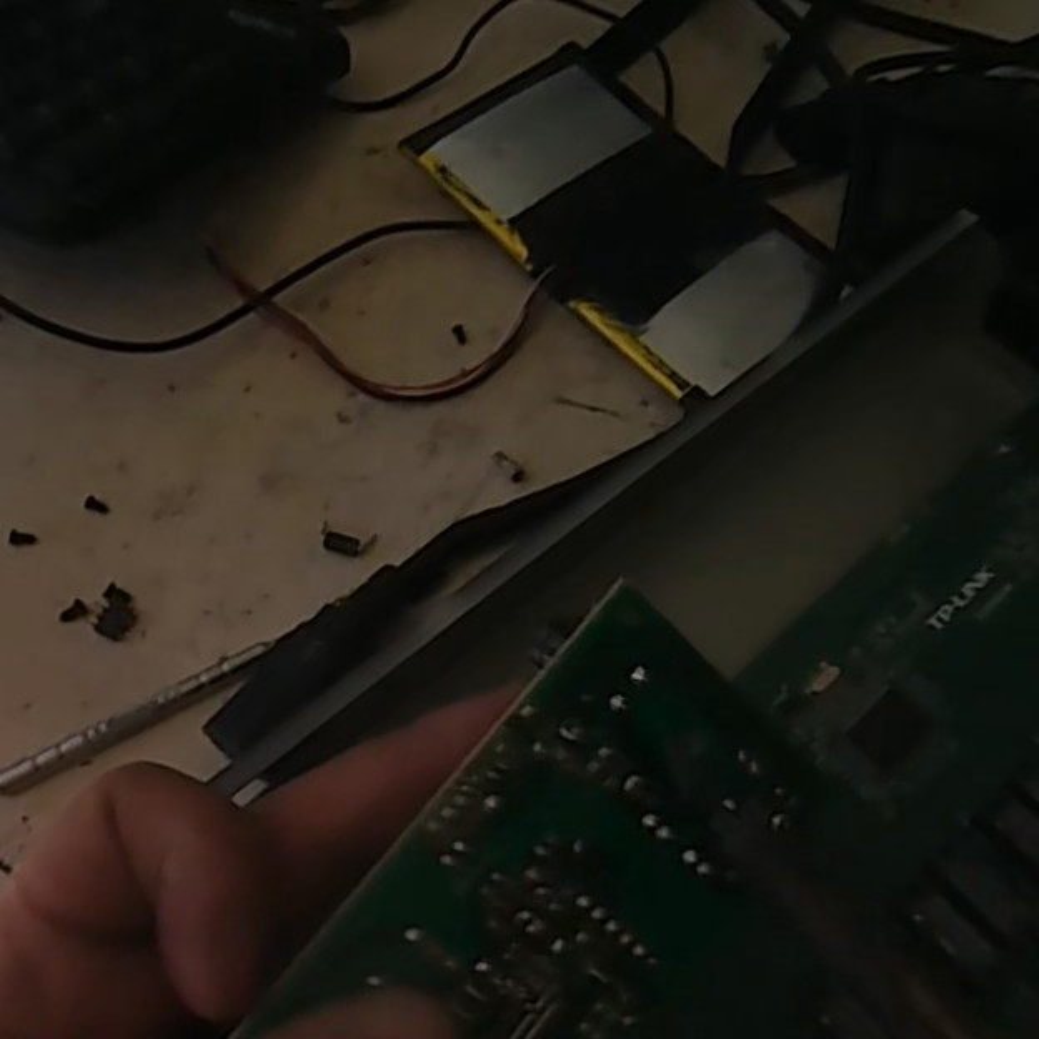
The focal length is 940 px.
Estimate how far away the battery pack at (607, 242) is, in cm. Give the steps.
Endpoints: (479, 97), (774, 350)
True size ~ 13.1 cm
Size in the image = sqrt((774 - 479)**2 + (350 - 97)**2) = 389 px
Distance from the camera = focal length * true size / size in the image = 940 * 13.1 / 389 = 31.7 cm
